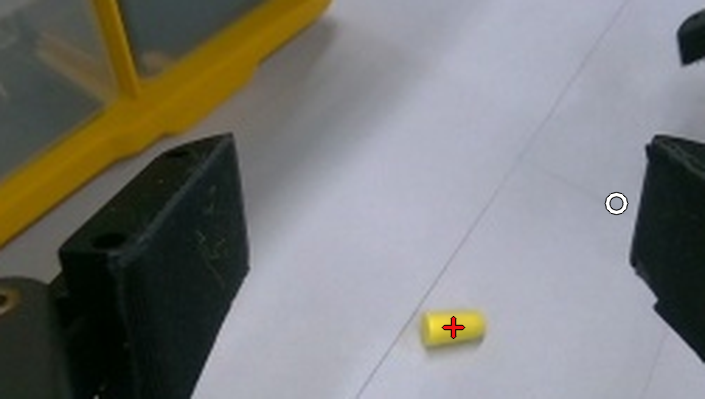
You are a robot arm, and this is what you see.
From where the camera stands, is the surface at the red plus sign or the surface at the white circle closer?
The surface at the red plus sign
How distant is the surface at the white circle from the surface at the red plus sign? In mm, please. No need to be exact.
118 mm
